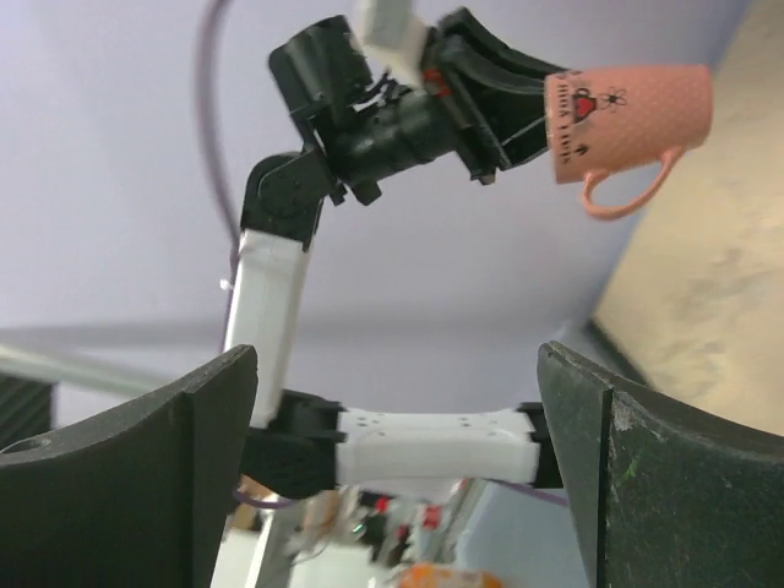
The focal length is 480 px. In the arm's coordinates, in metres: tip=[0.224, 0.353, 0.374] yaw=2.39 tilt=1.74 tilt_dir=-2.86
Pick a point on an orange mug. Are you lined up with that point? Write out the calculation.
Orange mug: pixel (616, 119)
Spot straight below the gripper: right of the image
Offset right in the image ~ 0.107 m, after correcting for the viewing angle (in raw pixels, the point is left of the landing spot)
Offset up in the image ~ 0.156 m
Image right, in the arm's axes = (cos(yaw), sin(yaw)) = (cos(2.39), sin(2.39)) = (-0.731, 0.683)
Image up, in the arm's axes = (-sin(yaw), cos(yaw)) = (-0.683, -0.731)
Move = offset right * image right + offset up * image up = 0.107 * (-0.731, 0.683) + 0.156 * (-0.683, -0.731) = (-0.185, -0.041) m
Goal = tip + move = (0.224, 0.353) + (-0.185, -0.041) = (0.039, 0.312) m
Length of the move = sqrt((-0.185)**2 + (-0.041)**2) = 0.189 m
Lined up (within 0.02 m)? 0.189 >= 0.02, so no
